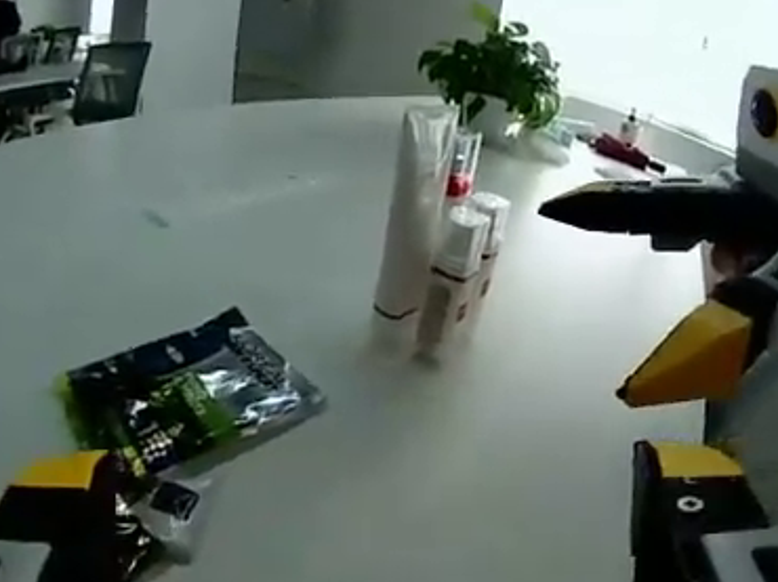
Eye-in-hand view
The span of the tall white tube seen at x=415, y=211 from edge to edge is 1.4 inches.
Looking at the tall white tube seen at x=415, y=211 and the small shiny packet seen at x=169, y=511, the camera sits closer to the small shiny packet.
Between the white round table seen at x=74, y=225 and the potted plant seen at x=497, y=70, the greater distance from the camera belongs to the potted plant.
